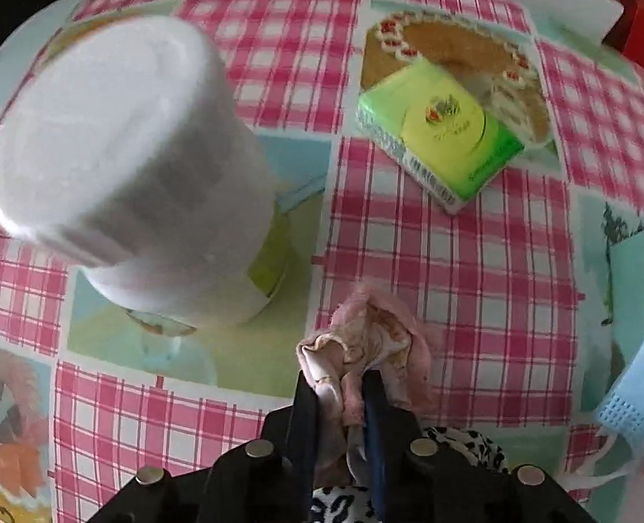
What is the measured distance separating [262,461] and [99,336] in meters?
0.10

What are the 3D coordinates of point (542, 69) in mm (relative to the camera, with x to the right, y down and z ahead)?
(139, -128, 170)

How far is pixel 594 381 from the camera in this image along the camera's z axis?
12.2 centimetres

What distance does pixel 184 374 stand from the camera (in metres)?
0.13

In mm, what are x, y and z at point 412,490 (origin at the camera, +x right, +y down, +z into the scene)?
(19, 49, 63)

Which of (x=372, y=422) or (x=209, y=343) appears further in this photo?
(x=209, y=343)

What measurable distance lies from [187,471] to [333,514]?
6.8 cm

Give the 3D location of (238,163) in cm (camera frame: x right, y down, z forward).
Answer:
(-1.6, -1.9, 6.5)

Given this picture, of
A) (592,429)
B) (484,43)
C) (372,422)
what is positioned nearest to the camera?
(372,422)

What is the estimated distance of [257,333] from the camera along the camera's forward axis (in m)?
0.13

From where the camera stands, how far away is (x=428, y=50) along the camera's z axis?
6.67 inches

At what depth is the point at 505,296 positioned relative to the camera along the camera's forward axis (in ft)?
0.44

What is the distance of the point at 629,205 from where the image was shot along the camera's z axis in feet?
0.48

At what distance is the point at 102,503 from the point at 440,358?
16.6 centimetres

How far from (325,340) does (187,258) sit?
59 millimetres

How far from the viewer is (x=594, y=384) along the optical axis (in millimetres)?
122

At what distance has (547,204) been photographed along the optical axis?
0.15m

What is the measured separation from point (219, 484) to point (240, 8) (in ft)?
0.79

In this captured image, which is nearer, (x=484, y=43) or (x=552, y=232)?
(x=552, y=232)

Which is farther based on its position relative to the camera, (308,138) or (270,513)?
(308,138)

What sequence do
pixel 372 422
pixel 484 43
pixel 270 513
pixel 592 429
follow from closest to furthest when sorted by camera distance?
pixel 270 513
pixel 372 422
pixel 592 429
pixel 484 43

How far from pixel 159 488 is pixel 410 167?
14.2 centimetres

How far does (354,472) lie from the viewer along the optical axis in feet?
0.30
